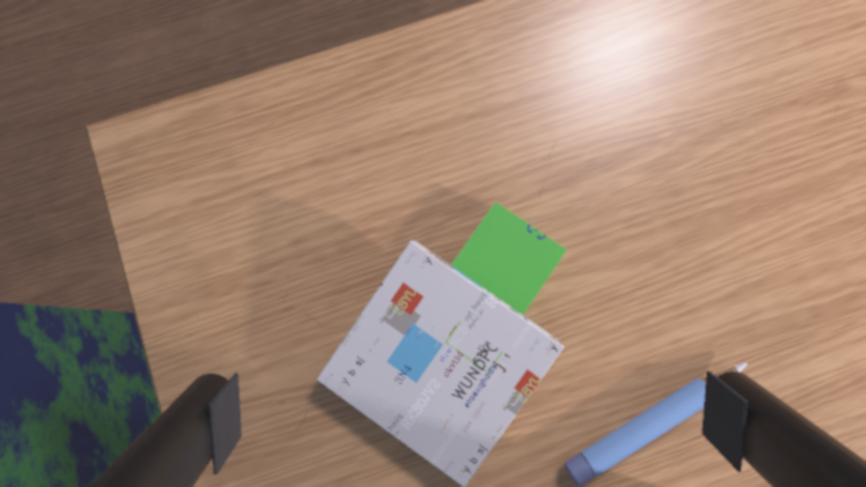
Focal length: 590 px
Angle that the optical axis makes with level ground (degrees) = 81°
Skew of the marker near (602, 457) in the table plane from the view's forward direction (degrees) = 58°
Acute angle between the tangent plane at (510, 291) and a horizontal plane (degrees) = 0°
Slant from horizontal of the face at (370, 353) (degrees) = 11°
